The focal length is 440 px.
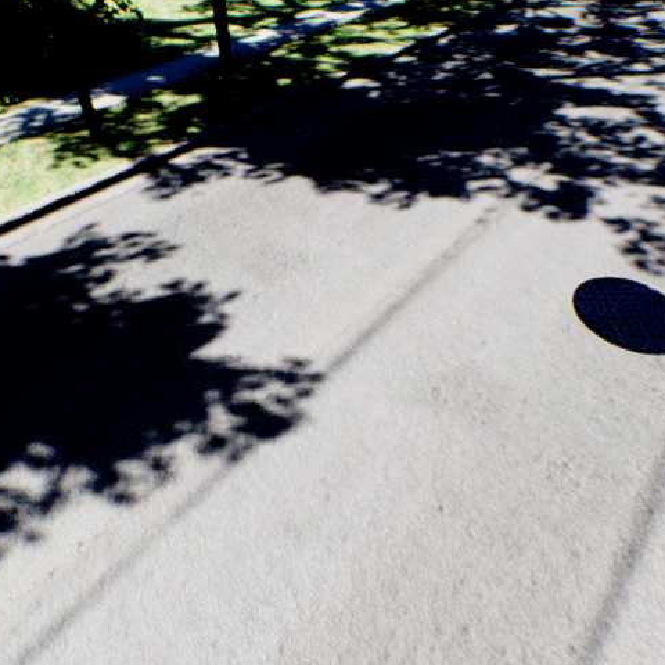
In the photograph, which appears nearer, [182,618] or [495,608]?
[182,618]

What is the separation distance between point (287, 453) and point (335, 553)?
0.88 meters

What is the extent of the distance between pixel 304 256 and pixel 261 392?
2022 millimetres

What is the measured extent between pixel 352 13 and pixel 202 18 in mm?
3772

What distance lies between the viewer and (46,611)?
280cm

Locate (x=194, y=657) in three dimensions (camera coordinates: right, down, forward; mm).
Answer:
(-903, 2120, 2698)

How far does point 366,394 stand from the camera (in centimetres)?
415

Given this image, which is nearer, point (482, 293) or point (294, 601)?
point (294, 601)

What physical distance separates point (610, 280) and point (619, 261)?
0.42 metres

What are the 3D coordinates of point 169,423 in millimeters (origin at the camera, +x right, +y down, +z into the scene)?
(-1473, 824, 3826)

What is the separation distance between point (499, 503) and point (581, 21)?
12.9 meters

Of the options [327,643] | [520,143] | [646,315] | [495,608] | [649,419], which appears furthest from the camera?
[520,143]

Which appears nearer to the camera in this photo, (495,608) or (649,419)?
(495,608)

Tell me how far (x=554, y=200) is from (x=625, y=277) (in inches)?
62.8

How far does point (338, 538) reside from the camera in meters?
3.26

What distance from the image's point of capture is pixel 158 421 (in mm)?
3830

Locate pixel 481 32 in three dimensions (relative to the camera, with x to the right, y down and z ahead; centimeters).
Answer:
(341, -697, 1115)

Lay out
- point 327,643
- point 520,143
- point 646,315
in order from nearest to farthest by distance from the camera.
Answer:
point 327,643 → point 646,315 → point 520,143

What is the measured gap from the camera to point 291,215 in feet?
19.7

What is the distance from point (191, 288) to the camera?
499 centimetres

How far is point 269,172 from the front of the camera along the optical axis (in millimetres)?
6747

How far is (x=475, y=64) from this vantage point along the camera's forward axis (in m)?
9.78

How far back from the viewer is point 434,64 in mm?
9760
